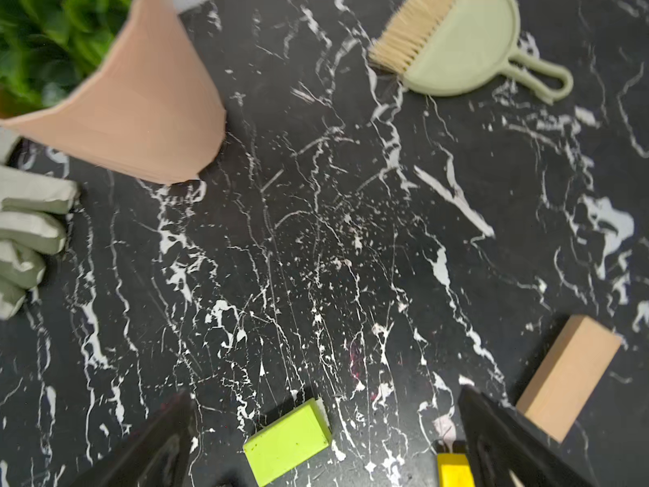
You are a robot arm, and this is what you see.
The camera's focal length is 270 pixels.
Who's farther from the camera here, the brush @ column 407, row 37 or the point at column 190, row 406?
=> The brush @ column 407, row 37.
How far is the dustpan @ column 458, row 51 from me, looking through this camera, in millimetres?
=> Roughly 236 millimetres.
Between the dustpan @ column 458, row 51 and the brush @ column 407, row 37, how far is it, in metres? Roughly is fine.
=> Roughly 0.05 metres.
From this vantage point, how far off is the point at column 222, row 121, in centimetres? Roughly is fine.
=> Roughly 27 centimetres.
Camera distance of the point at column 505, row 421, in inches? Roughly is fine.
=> Roughly 3 inches.
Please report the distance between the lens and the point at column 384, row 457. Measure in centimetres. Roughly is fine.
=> Roughly 20 centimetres.
